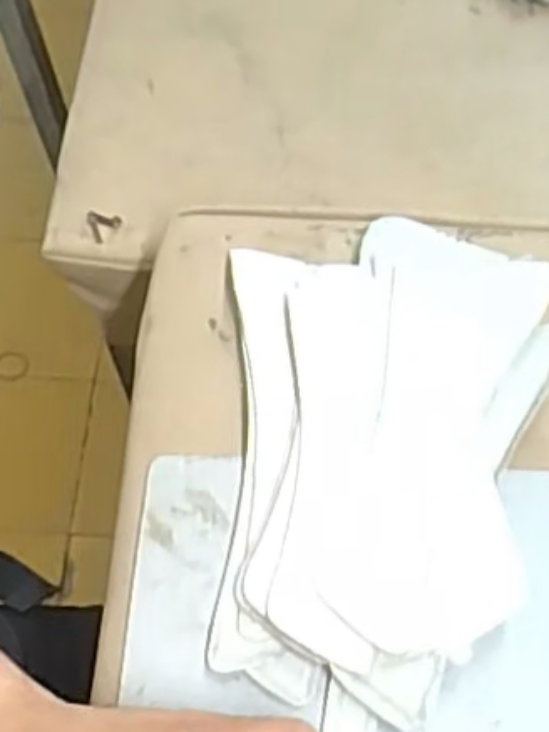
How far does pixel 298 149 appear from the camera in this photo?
49.9 cm

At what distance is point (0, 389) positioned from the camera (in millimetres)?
1277

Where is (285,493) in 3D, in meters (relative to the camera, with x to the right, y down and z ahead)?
(0.004, 0.047, 0.368)

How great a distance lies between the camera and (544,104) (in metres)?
0.498

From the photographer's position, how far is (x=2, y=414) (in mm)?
1264

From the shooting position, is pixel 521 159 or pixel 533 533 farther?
pixel 521 159

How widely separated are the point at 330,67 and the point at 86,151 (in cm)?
12.4

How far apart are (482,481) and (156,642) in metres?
0.130

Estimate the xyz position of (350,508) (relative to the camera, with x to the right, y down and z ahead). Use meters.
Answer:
(0.027, 0.051, 0.357)

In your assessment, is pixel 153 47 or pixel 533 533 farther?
pixel 153 47

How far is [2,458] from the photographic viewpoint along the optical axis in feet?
4.067

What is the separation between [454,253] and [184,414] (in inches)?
4.89

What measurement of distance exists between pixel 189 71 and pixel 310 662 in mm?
304

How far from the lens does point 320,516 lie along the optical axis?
35.8 cm

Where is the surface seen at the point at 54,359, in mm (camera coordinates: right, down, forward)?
(-268, -5, 1286)

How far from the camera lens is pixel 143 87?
1.676ft

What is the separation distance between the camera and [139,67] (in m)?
0.515

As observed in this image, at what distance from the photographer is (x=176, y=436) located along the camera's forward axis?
38.7 centimetres

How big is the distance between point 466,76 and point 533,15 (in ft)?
0.186

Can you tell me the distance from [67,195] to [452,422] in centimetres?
21.8
